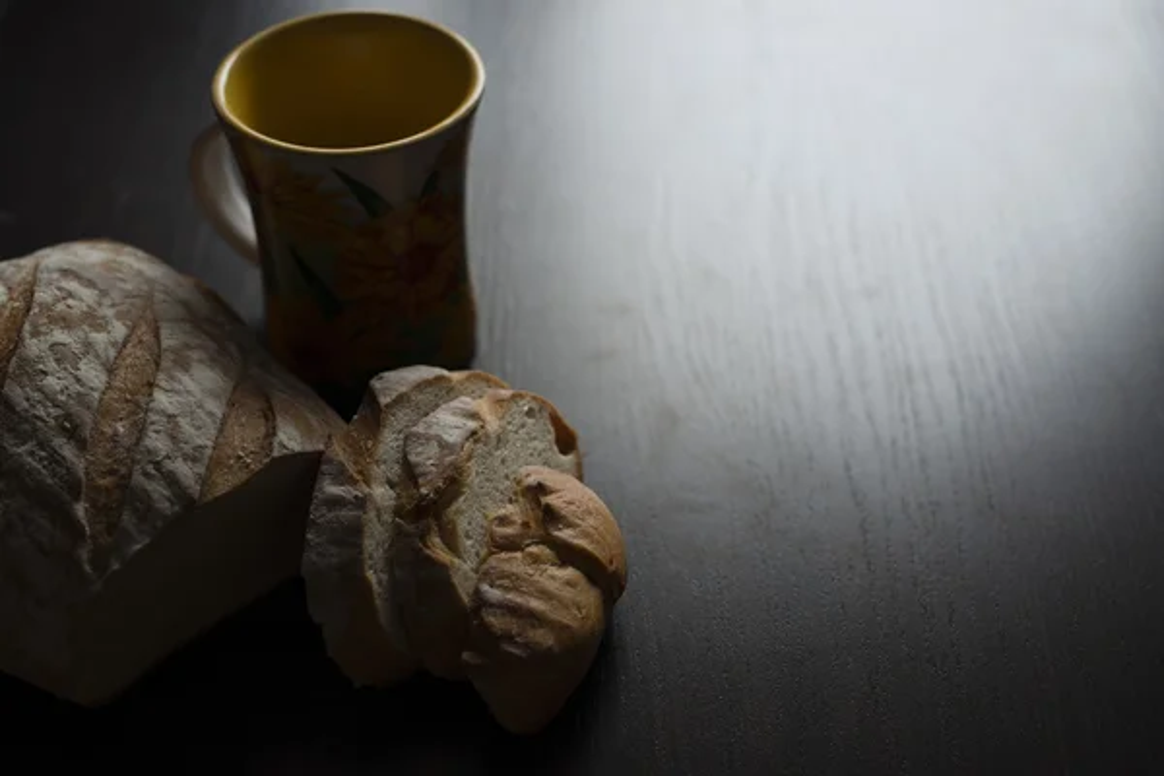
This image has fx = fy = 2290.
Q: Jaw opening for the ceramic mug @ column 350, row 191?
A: 8.3 cm
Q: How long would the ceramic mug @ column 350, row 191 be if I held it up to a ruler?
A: 12.2 cm
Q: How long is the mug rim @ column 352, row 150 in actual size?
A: 8.3 cm
